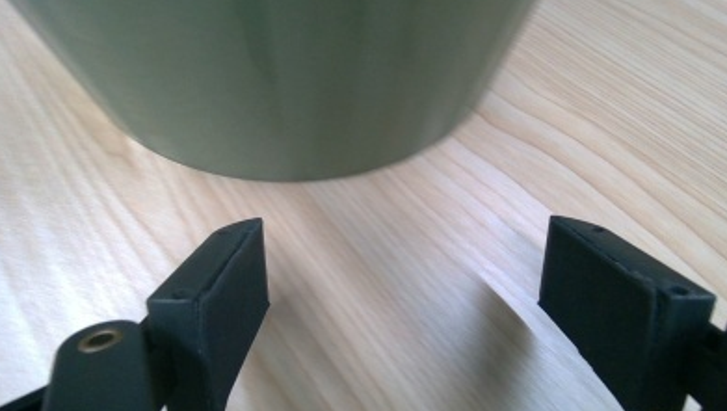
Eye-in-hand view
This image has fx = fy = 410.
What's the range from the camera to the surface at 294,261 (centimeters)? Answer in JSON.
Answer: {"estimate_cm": 11.3}
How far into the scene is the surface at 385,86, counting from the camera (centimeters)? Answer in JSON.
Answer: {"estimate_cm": 9.7}
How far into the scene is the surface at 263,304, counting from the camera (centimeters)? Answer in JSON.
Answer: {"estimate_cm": 9.8}
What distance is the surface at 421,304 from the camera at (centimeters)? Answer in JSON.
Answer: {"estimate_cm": 10.9}
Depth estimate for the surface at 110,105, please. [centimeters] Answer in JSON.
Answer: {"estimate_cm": 11.3}
